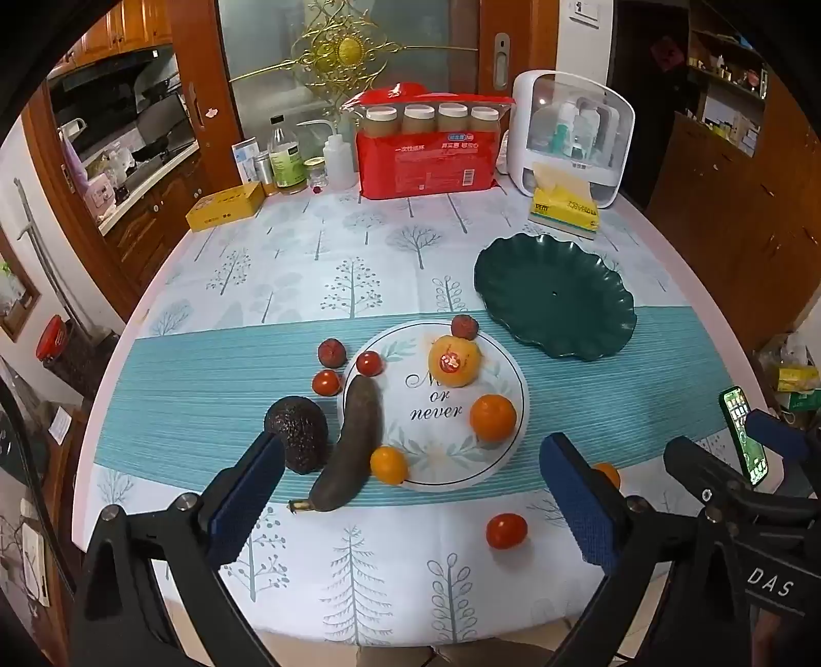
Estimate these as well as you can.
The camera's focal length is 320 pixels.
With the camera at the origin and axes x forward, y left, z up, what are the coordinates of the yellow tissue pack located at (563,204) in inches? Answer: 18.7, -10.9, 10.0
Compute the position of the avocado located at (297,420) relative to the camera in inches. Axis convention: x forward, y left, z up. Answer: 9.9, 3.7, -2.4
